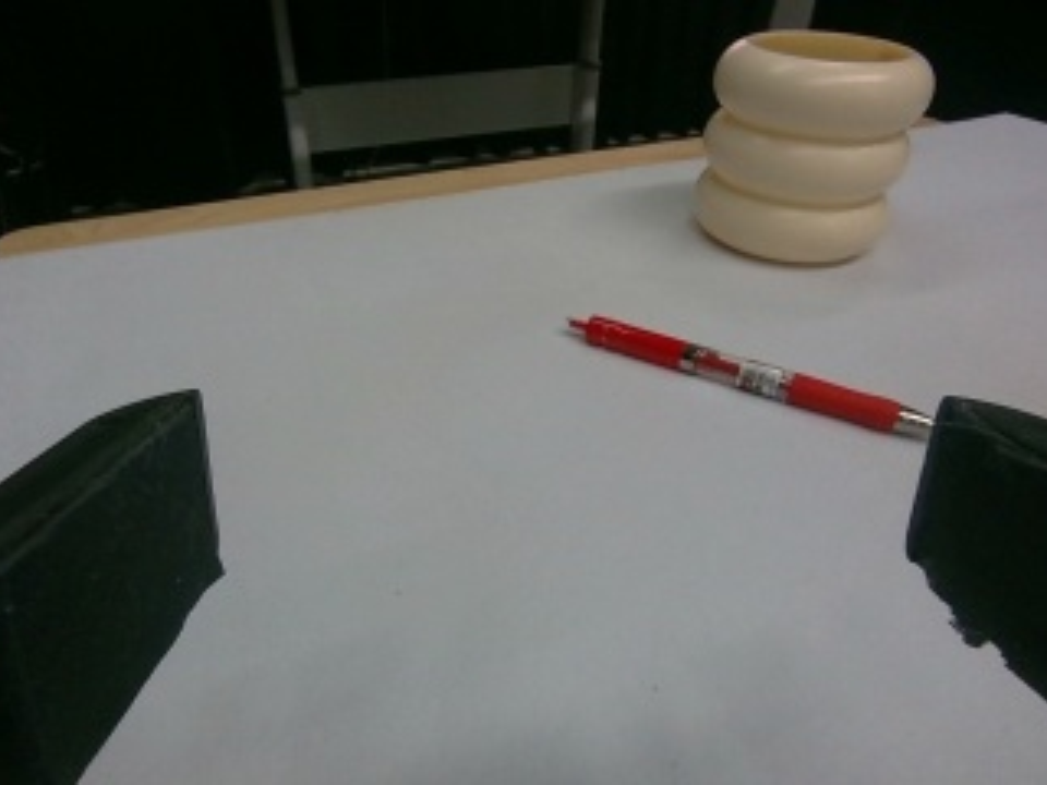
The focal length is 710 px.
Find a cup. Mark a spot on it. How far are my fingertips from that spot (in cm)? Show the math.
Where the fingertips would meet: at (554, 440), depth ≈ 11.4 cm
Cup: at (822, 93), depth ≈ 32.4 cm
Forward = object depth − fingertip depth = 32.4 − 11.4 = 21.0 cm
Right of the fingertips ≈ 14.1 cm
Down from the fingertips ≈ -14.5 cm
Total distance = √(forward² + right² + down²) = √(21.0² + 14.1² + (-14.5)²) = 29.2 cm
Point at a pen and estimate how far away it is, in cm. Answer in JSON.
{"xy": [757, 377], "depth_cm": 27.9}
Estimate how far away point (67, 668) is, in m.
0.063
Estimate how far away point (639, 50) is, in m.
2.013
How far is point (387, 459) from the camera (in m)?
0.251
